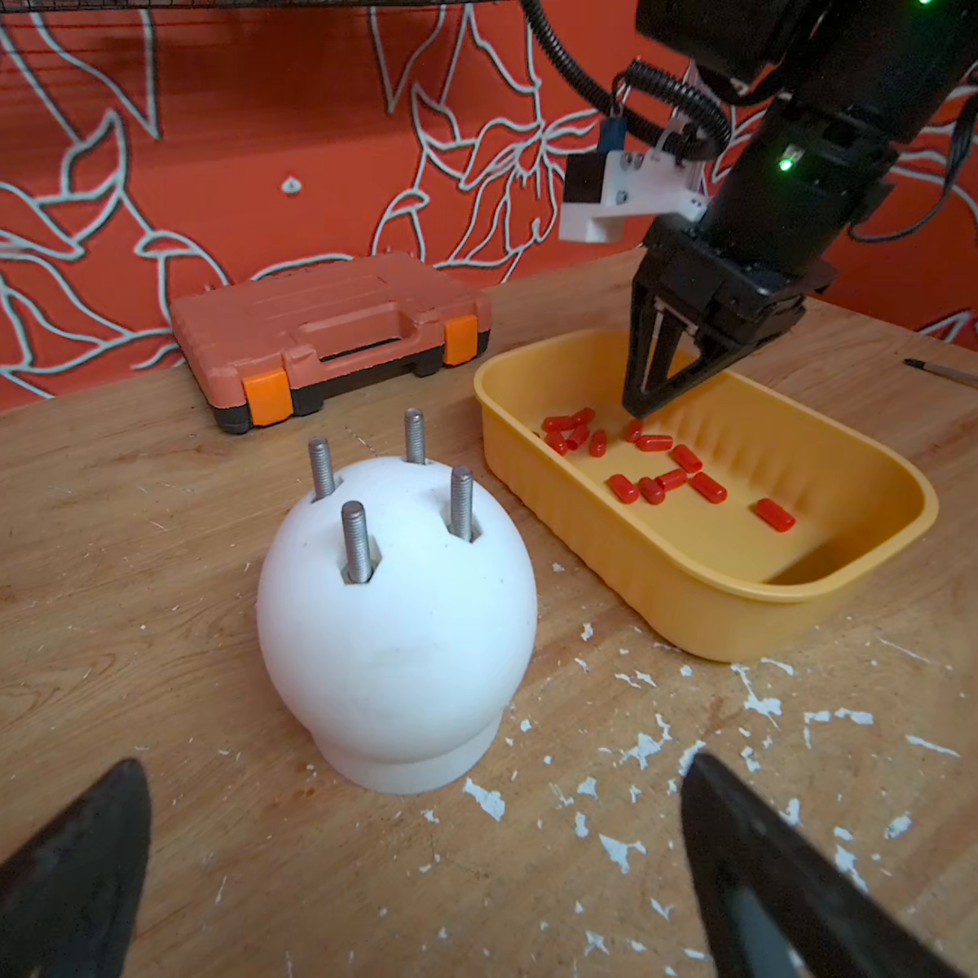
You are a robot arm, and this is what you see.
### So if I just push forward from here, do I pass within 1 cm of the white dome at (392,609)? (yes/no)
No.

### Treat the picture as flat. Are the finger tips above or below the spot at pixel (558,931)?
Above.

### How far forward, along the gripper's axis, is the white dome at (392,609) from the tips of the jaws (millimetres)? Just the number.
81

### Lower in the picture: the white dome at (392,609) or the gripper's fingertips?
The gripper's fingertips.

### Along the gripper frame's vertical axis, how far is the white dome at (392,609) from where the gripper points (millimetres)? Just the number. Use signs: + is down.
31

